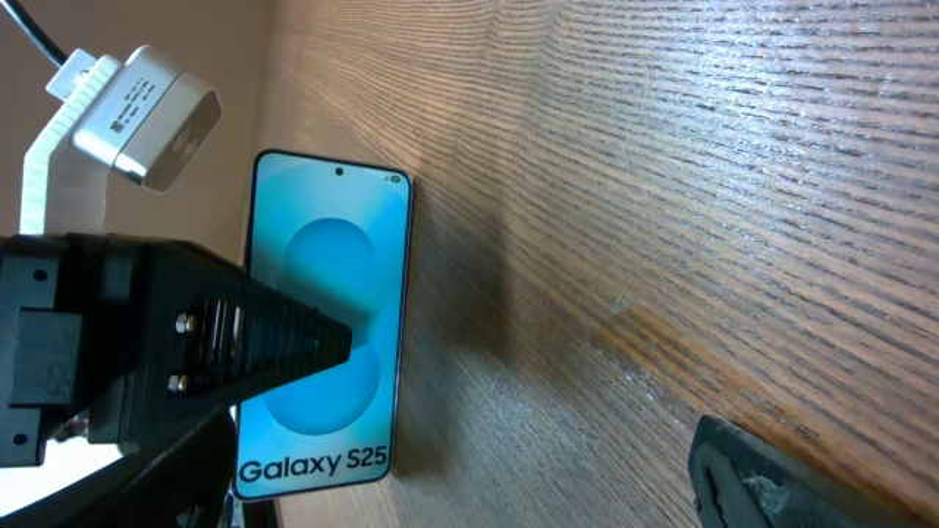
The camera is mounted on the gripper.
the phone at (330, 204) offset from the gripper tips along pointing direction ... 12.1 centimetres
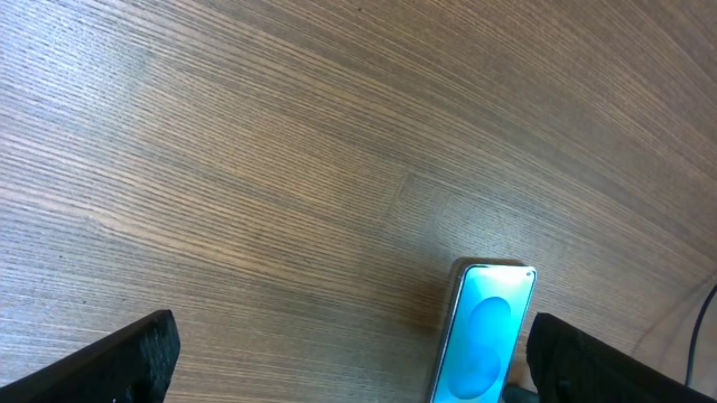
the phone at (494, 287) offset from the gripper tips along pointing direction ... 15.9 centimetres
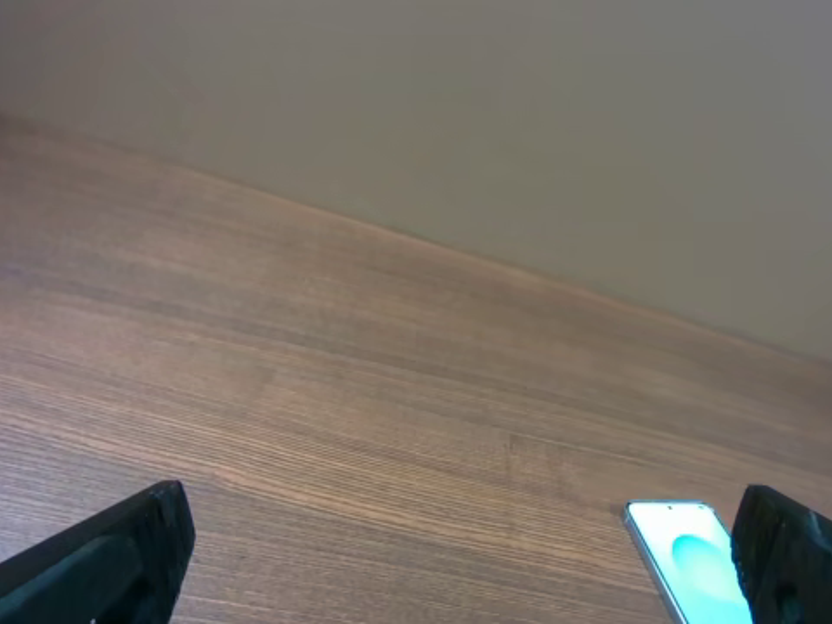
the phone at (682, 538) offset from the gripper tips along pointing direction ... 18.0 centimetres
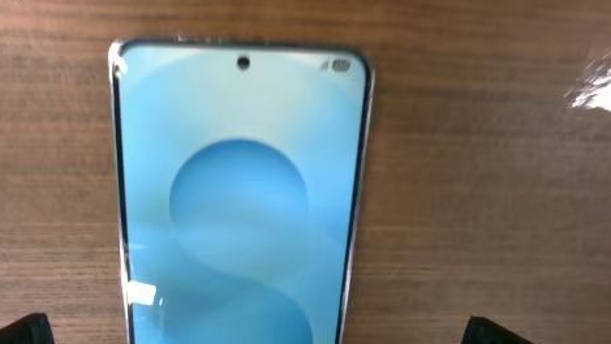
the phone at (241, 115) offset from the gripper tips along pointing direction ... 5.1 centimetres
